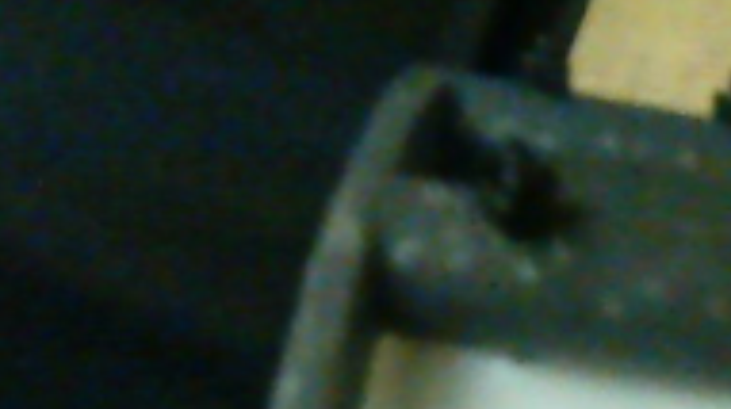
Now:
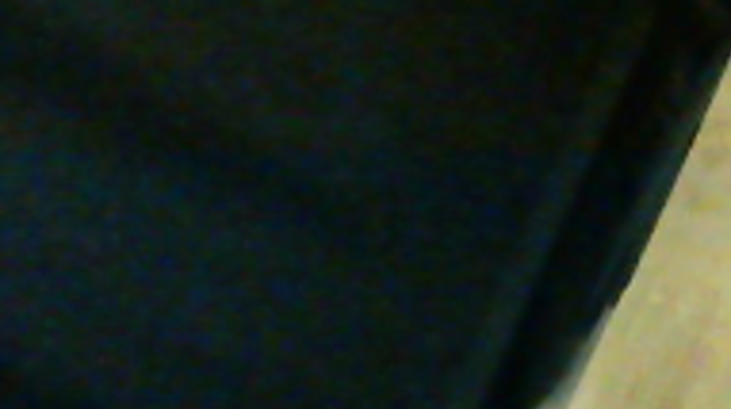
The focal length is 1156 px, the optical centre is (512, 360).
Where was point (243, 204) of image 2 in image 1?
out of view
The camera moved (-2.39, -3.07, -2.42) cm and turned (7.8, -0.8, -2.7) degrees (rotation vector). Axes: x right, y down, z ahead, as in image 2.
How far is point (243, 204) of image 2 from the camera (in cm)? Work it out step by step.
Match in image 1: out of view, so can't triangulate
Estimated depth ~ 76.6 cm
